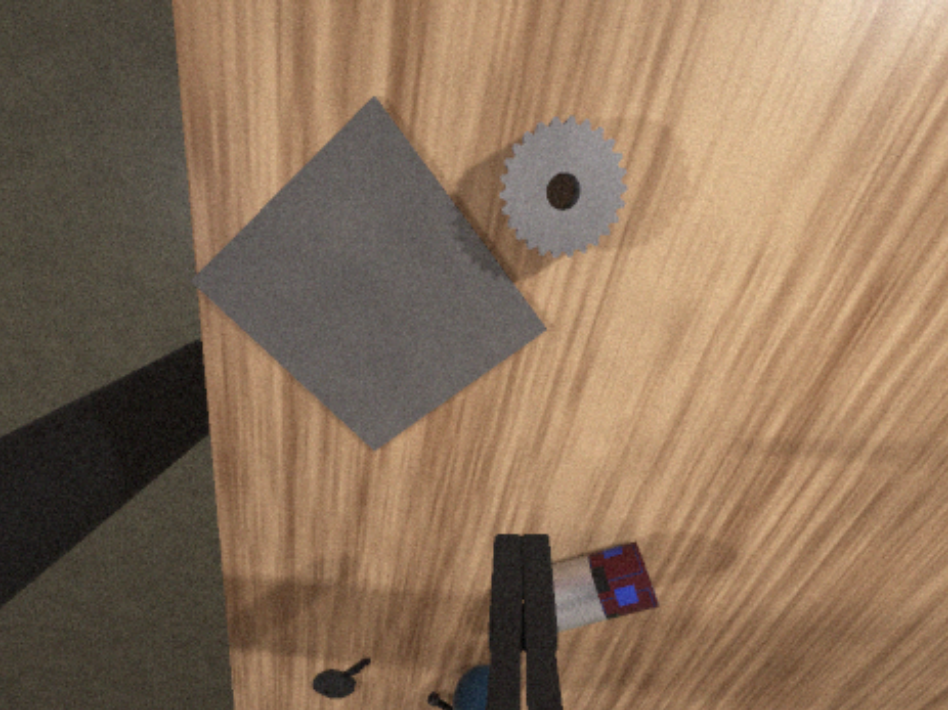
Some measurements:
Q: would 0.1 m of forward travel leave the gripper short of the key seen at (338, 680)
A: Nope
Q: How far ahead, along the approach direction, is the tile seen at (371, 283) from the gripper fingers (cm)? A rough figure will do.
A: ~6 cm
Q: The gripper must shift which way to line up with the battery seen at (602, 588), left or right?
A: Right
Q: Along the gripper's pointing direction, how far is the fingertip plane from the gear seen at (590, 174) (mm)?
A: ~52 mm
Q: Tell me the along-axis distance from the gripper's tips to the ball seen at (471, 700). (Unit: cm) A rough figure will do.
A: ~3 cm
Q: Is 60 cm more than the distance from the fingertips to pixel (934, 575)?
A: Yep
